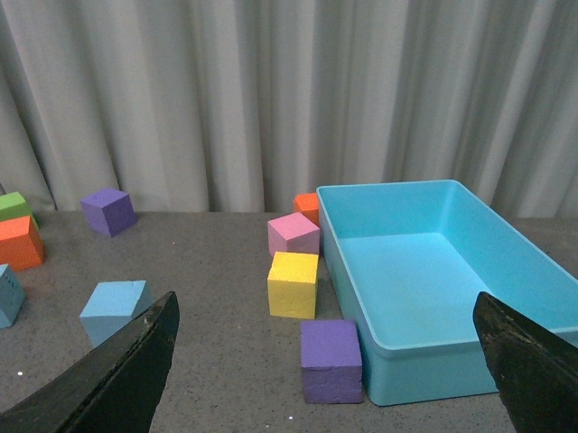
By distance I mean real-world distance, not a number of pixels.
The distance separating point [48, 16] and point [248, 161] is roughly 0.369 meters.
The distance separating point [351, 382] and point [180, 371] is roughly 0.189 meters.
The distance separating point [235, 183] and point [229, 230] is roughly 0.099 meters.
Point [235, 183] lies at roughly 0.694 meters from the camera.
Point [248, 161] appears at a camera distance of 0.664 meters.
